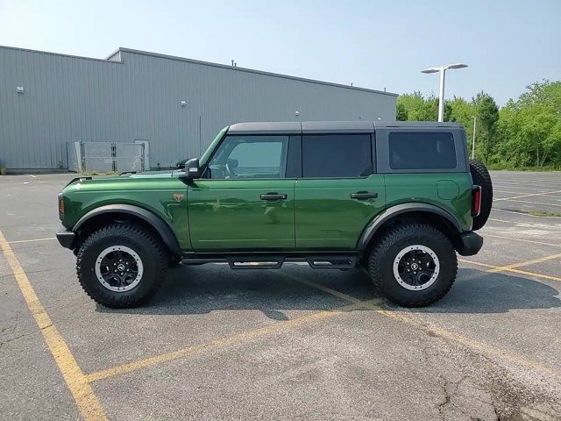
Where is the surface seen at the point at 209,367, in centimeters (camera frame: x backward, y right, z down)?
(-322, -53, 118)

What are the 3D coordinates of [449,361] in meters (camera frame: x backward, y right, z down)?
(-3.31, 1.31, 1.18)

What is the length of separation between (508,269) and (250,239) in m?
3.94

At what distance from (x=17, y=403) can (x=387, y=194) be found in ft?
11.7

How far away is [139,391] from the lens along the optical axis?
289 cm

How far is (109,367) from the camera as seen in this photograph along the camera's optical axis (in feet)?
10.5

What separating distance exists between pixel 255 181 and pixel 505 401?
288 centimetres

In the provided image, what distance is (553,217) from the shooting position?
11.8 m

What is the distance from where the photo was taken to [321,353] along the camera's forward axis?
11.3ft

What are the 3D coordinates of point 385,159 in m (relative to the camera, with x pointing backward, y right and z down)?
(-4.56, 1.12, -0.55)

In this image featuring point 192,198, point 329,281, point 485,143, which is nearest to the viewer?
point 192,198

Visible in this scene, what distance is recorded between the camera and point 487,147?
54.5 meters

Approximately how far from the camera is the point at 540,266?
629 centimetres

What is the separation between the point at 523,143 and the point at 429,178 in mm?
57693

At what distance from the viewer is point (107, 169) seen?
28.5 m

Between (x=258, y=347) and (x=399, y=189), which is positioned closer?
(x=258, y=347)

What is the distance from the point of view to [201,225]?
447cm

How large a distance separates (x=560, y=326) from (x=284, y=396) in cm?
288

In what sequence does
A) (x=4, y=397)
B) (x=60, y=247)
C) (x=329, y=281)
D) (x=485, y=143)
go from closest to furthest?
1. (x=4, y=397)
2. (x=329, y=281)
3. (x=60, y=247)
4. (x=485, y=143)

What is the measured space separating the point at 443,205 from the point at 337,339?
72.9 inches

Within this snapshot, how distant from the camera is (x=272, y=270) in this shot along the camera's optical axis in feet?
19.7

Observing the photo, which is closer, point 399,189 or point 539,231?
point 399,189

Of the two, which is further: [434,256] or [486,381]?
[434,256]
